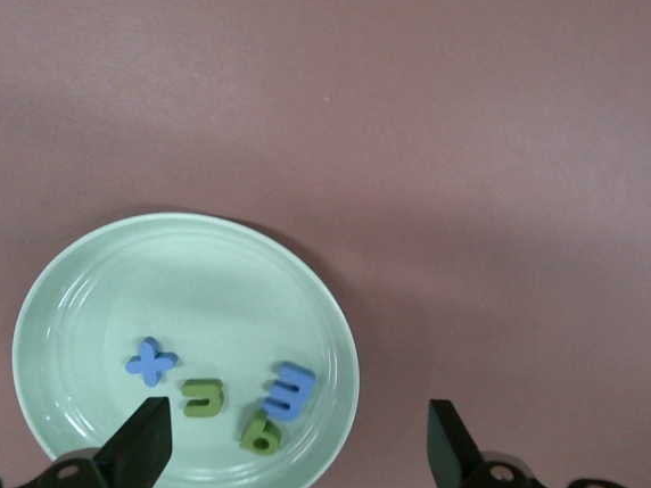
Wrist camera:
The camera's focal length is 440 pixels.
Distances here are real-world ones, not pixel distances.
The spot at (11, 200) and the spot at (304, 64) are 19 centimetres apart.
The spot at (335, 333) and the spot at (429, 71) are 16 centimetres apart.
The estimated depth of the spot at (11, 200) from the camera is 26 centimetres.
Taking depth into account, the spot at (414, 290) and the spot at (214, 39) are 18 centimetres apart.
From the lens, the spot at (304, 64) is about 24 centimetres away.
